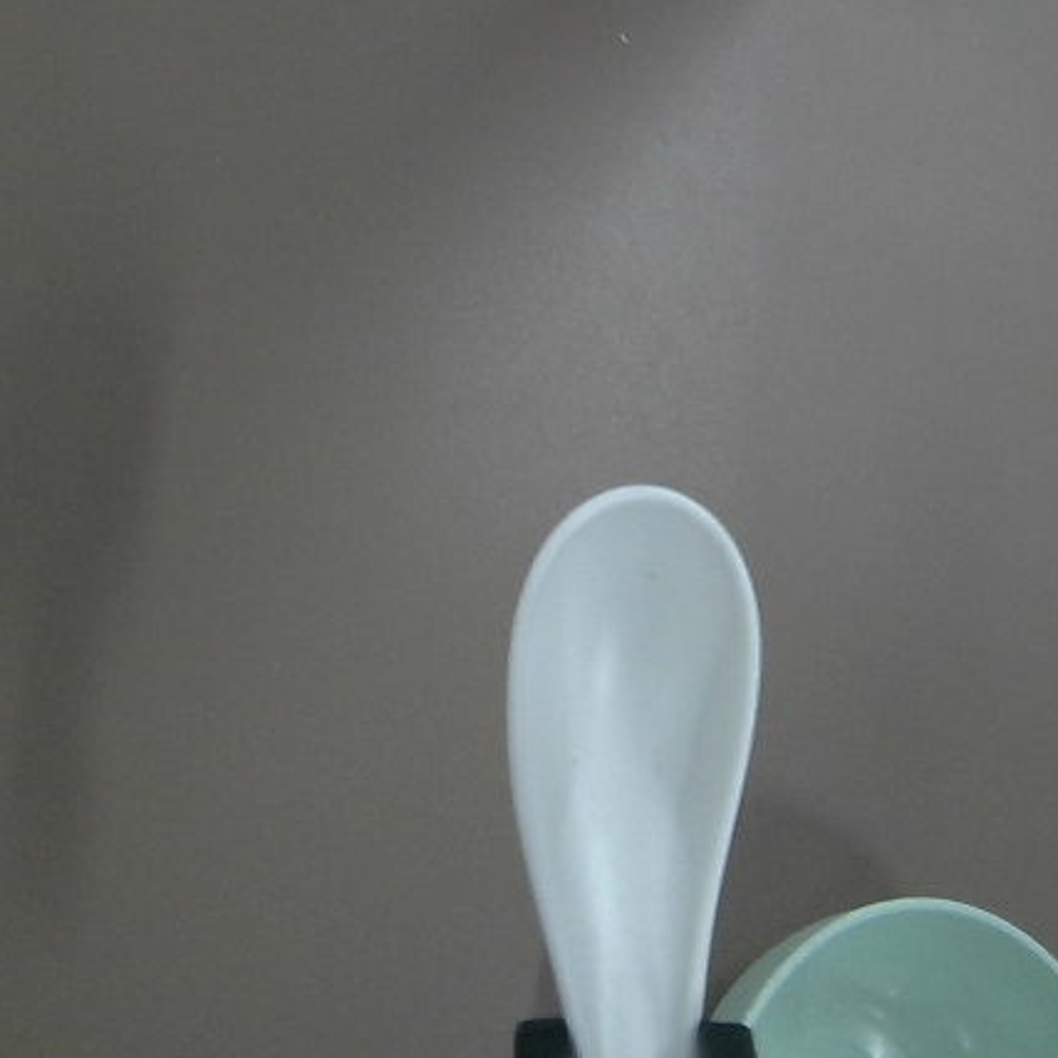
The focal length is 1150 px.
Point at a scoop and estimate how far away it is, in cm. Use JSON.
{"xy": [638, 638], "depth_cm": 17.3}
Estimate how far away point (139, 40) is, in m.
0.361
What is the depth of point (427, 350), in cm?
36.5
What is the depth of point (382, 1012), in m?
0.304
